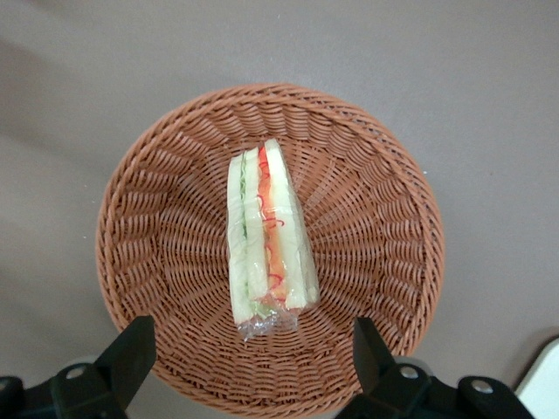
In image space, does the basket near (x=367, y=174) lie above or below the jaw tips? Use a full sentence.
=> In the frame, the basket near (x=367, y=174) is above the jaw tips.
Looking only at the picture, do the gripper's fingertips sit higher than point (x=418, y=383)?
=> Yep.
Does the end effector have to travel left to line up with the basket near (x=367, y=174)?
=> Nope
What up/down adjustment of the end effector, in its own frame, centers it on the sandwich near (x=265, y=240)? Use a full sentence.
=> In the tool frame, the up-or-down offset from the tool line to the sandwich near (x=265, y=240) is 0.9 inches up.
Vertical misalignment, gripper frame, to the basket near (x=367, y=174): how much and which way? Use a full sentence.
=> Seen from the wrist camera, the basket near (x=367, y=174) sits off the gripper axis vertically, at 2.5 inches up.
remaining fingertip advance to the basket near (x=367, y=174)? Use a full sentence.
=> The axial distance from the jaws to the basket near (x=367, y=174) is 5.7 inches.
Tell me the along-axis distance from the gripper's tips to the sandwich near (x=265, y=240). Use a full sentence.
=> In the pointing direction, the distance still to close between the jaws and the sandwich near (x=265, y=240) is 2.8 inches.
